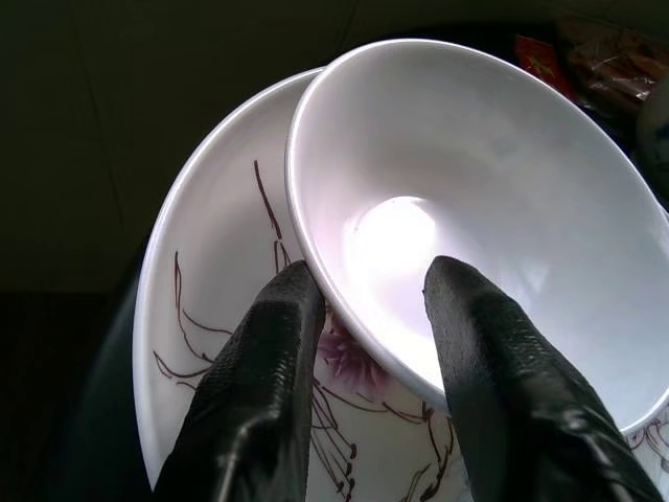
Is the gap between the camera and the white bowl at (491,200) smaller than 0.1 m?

No.

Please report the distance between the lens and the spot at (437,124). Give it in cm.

Around 15.3 cm.

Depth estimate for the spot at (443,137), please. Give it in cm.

Around 15.6 cm.

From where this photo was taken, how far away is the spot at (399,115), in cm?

Around 14.7 cm.

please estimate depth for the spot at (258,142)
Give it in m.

Around 0.138 m.

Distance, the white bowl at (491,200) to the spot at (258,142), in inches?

Around 3.6 in.

